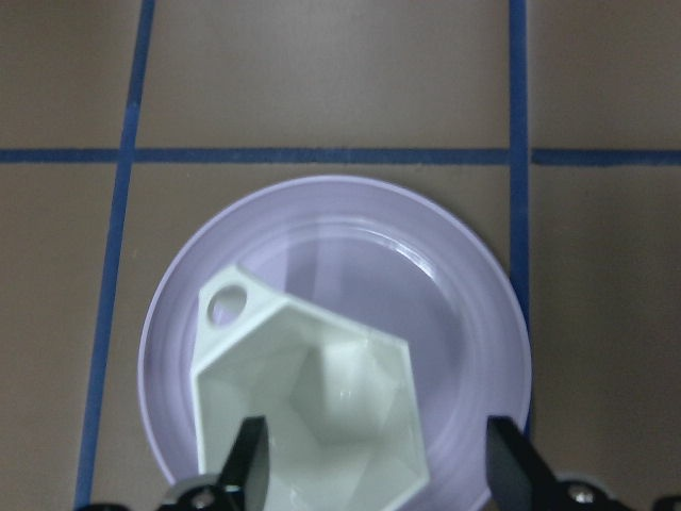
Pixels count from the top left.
**You're looking through the wrist camera. How would you move to aim straight at the plate located at (x=469, y=319) in centimeters? Leave out the unit. Count right and up as positive.**
5, 1

**how far is the plate located at (x=469, y=319) in front of gripper along the direction its pointing
[centimeters] Leave out the unit.**
10

